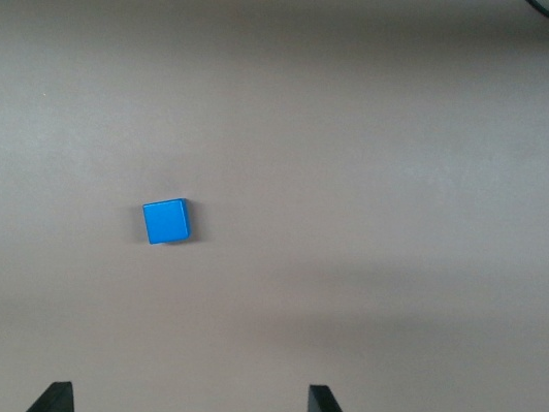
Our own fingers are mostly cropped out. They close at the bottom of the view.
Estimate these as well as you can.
* **vertical error from the gripper's centerline to the small matte blue cube at 167,217, wrist view:** Up 0.06 m
* **required lateral move for the small matte blue cube at 167,217:** Left
* **the small matte blue cube at 167,217 along-axis offset from fingertips:** 0.34 m
